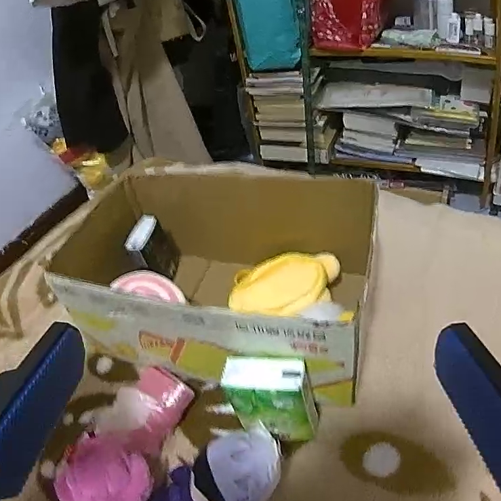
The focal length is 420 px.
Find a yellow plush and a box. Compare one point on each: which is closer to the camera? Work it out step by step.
Yellow plush: pixel (286, 283), depth ≈ 33.9 cm
Box: pixel (233, 216), depth ≈ 39.3 cm
Comparison: 33.9 < 39.3
Answer: yellow plush
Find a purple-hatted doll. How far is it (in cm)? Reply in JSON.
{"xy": [233, 479], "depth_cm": 21.5}
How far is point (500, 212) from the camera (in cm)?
101.8
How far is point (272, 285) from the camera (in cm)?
34.2
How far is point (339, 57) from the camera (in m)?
1.021
